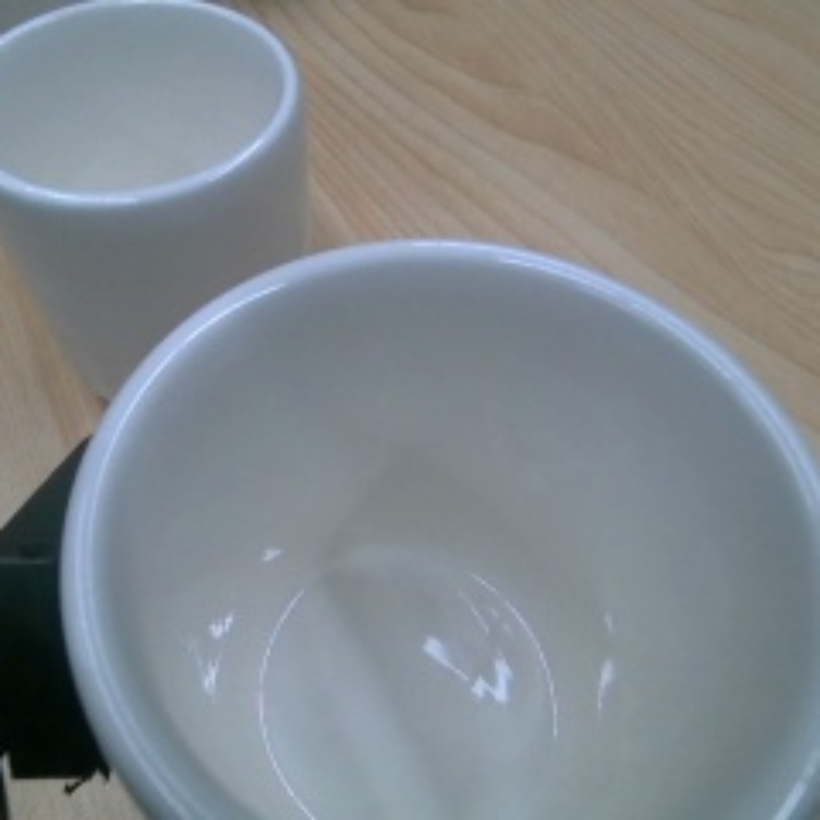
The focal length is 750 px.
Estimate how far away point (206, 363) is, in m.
0.079
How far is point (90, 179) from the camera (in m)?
0.160
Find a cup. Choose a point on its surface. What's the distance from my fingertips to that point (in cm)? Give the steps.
Where the fingertips would meet: pixel (406, 452), depth ≈ 11.2 cm
Cup: pixel (124, 117), depth ≈ 15.7 cm
Ahead = object depth − fingertip depth = 15.7 − 11.2 = 4.5 cm
Right of the fingertips ≈ -5.6 cm
Down from the fingertips ≈ -6.8 cm
Distance = √(ahead² + right² + down²) = √(4.5² + (-5.6)² + (-6.8)²) = 9.9 cm
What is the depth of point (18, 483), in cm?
16.4
